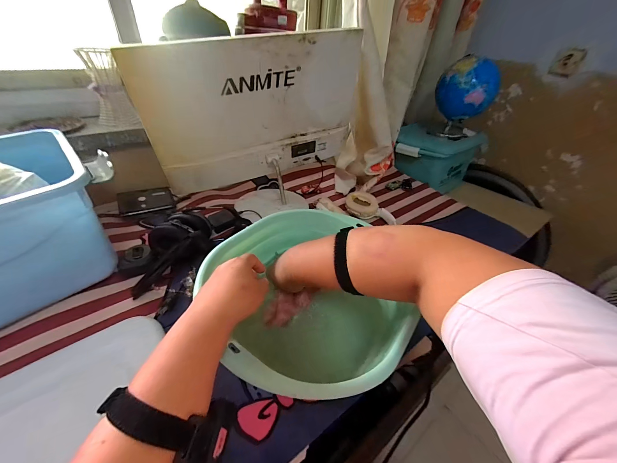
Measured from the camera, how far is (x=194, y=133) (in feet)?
1.983

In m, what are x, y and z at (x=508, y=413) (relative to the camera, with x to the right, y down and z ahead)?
(0.135, 0.122, 0.176)

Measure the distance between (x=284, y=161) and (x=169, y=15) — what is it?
447 mm

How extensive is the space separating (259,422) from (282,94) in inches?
25.80

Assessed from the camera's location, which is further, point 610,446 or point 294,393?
point 294,393

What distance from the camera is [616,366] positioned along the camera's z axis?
14.6cm

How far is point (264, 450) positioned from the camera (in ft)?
1.135

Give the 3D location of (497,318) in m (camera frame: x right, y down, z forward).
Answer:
(0.144, 0.066, 0.200)

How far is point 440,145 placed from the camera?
91.7 cm

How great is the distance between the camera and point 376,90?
704mm

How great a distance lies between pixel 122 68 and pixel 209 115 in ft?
0.548

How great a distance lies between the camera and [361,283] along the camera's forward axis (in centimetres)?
32.9

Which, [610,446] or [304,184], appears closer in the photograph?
[610,446]

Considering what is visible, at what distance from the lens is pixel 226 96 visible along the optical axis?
584mm

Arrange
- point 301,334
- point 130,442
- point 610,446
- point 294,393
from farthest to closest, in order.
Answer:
point 301,334, point 294,393, point 130,442, point 610,446

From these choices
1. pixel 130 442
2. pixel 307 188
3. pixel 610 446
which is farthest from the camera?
pixel 307 188

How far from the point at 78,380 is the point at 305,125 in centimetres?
71.7

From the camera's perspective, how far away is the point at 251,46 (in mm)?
538

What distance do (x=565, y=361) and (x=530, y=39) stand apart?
4.510 ft

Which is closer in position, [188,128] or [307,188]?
[188,128]

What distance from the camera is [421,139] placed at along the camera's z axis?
947 mm

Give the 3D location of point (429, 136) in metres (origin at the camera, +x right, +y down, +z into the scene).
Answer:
(0.442, -0.344, 0.956)

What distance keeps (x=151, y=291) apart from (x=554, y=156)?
4.678ft
